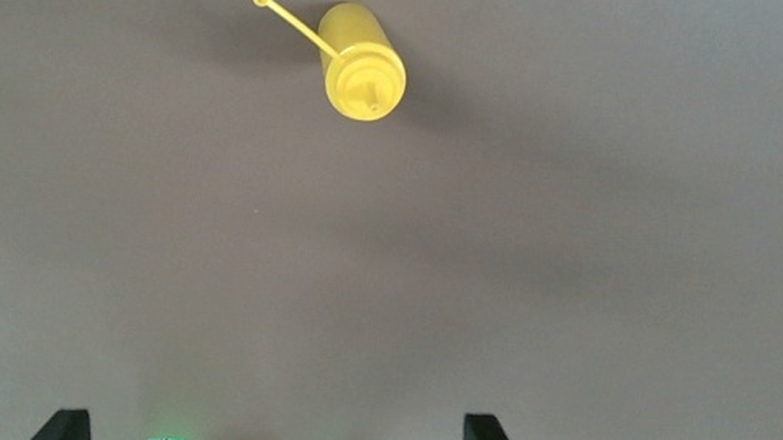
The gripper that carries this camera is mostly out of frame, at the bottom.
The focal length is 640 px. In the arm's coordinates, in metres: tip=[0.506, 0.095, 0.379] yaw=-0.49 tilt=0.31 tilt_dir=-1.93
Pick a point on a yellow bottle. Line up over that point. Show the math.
Yellow bottle: pixel (365, 77)
Going straight down, the gripper lands at: (284, 75)
Gap right in the picture ≈ 0.048 m
Gap up in the picture ≈ 0.033 m
Picture right, in the arm's axes = (cos(yaw), sin(yaw)) = (cos(-0.49), sin(-0.49)) = (0.882, -0.471)
Picture up, in the arm's axes = (-sin(yaw), cos(yaw)) = (0.471, 0.882)
Move = gap right × picture right + gap up × picture up = 0.048 × (0.882, -0.471) + 0.033 × (0.471, 0.882) = (0.058, 0.006) m
Goal = tip + move = (0.506, 0.095) + (0.058, 0.006) = (0.564, 0.101) m
Length of the move = √(0.058² + 0.006²) = 0.058 m
Lined up before moving (within 0.02 m)? 0.058 ≥ 0.02, so no
